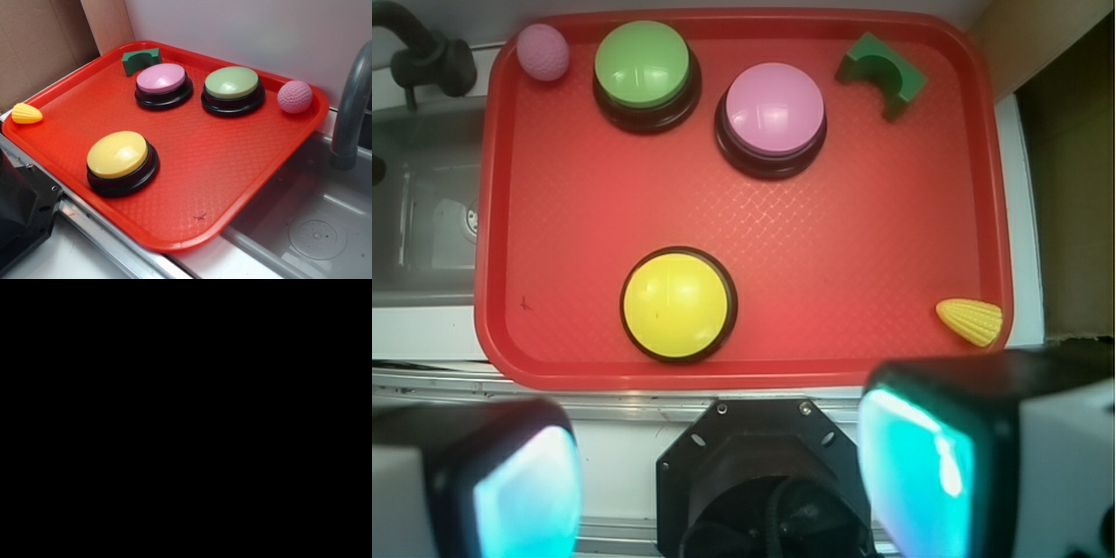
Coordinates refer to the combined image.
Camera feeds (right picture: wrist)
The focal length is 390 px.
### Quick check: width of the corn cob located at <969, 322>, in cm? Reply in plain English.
The corn cob located at <969, 322> is approximately 3.0 centimeters in width.

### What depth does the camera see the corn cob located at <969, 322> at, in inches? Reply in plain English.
The corn cob located at <969, 322> appears at a camera distance of 11.0 inches.

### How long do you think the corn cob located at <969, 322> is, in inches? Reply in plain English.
The overall length of the corn cob located at <969, 322> works out to 1.9 inches.

